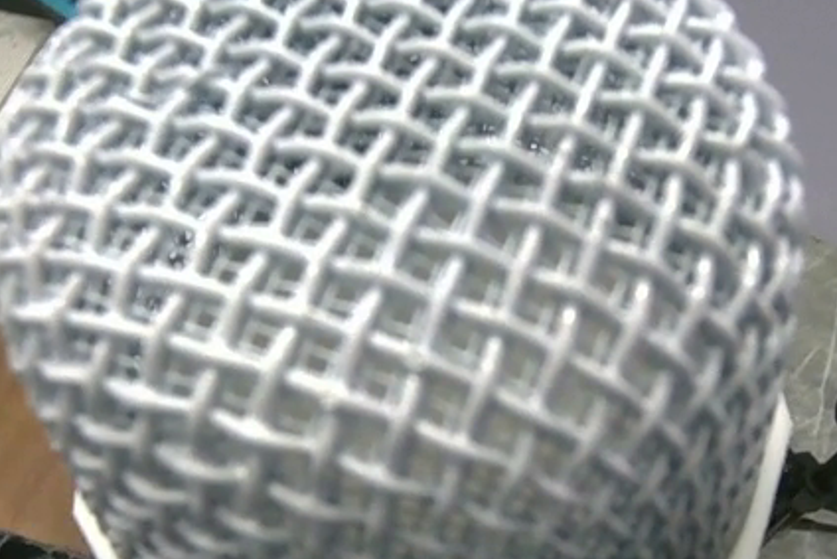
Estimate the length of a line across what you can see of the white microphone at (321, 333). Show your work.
True size ≈ 5.9 cm
Edge pixels: (4, 333), (788, 333)
Apparent size = 788 - 4 = 784 px
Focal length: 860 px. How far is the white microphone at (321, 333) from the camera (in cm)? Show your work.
Distance = focal length · true size / apparent size = 860 · 5.9 / 784 = 6.5 cm
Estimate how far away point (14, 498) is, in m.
0.472
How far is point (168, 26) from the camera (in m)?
0.066
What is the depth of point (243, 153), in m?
0.063
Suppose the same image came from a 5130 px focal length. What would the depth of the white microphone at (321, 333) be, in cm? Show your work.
Distance = focal length · true size / apparent size = 5130 · 5.9 / 784 = 38.6 cm
